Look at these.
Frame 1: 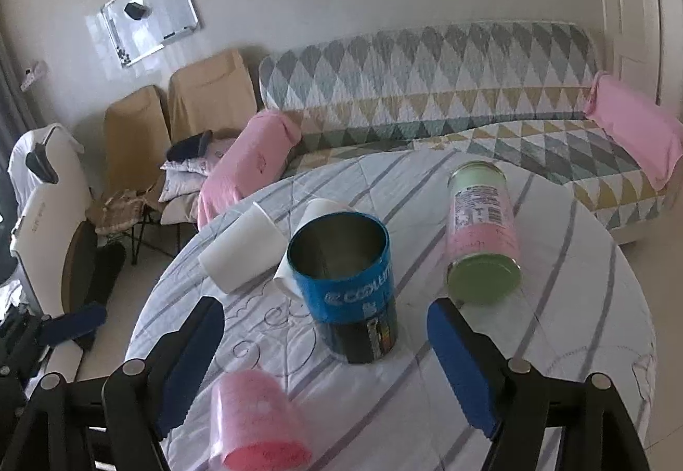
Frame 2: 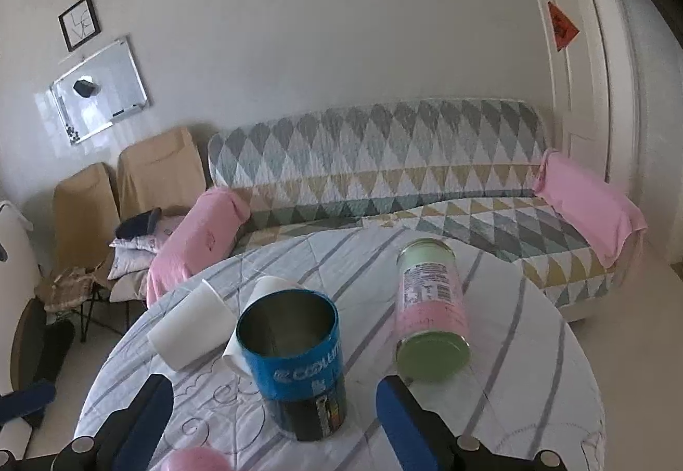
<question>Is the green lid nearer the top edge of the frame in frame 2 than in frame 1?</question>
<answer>no</answer>
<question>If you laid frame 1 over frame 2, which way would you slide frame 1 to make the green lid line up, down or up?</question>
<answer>down</answer>
